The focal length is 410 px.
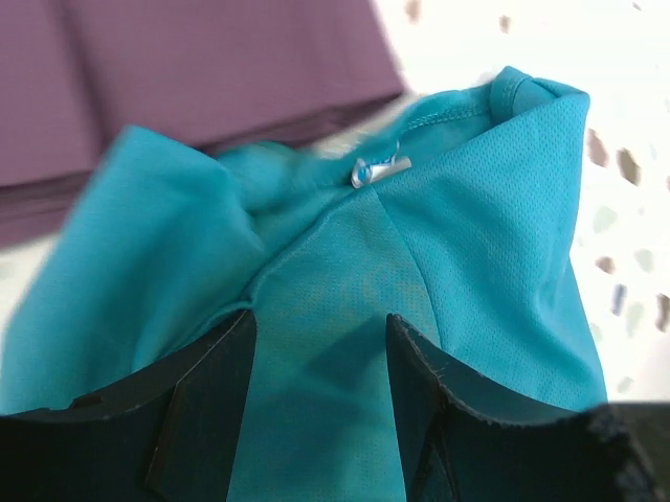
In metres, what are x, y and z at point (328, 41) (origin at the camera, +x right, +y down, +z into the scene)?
(-0.004, -0.064, 0.122)

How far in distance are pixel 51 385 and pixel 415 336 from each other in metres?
0.101

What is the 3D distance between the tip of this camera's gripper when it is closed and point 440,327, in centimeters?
4.4

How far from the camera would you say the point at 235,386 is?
0.389ft

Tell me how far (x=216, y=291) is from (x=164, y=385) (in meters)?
0.054

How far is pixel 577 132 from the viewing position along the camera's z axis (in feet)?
0.474

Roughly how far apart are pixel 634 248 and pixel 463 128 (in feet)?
0.407

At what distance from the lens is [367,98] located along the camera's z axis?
0.134 metres

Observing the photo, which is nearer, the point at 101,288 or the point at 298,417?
the point at 101,288

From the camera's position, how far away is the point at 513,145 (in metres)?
0.141

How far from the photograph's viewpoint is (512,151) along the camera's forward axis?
0.461 feet

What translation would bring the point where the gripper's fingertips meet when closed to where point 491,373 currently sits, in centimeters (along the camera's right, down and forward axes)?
(6.6, 2.2, 0.8)

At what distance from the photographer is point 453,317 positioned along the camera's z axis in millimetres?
151

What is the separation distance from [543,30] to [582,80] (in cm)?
3.2

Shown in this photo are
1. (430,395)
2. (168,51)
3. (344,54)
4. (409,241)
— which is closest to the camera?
(430,395)

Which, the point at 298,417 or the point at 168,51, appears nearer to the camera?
the point at 168,51

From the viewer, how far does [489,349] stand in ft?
0.511

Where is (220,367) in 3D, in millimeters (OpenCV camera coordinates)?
(-31, 29, 103)

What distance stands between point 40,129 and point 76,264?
0.034 m

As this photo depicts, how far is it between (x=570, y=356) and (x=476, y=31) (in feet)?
0.479

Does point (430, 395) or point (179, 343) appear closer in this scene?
point (430, 395)

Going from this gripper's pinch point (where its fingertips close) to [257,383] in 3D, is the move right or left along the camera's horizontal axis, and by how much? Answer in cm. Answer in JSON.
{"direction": "left", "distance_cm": 2.1}

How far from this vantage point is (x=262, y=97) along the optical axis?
11.1 cm

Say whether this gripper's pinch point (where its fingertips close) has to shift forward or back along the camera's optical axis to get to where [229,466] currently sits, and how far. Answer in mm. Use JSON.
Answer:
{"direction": "back", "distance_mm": 34}

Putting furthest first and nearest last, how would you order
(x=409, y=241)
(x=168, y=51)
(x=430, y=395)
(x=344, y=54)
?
1. (x=409, y=241)
2. (x=344, y=54)
3. (x=168, y=51)
4. (x=430, y=395)

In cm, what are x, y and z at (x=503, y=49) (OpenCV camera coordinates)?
(7.5, -9.5, 18.8)

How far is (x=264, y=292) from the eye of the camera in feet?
0.457
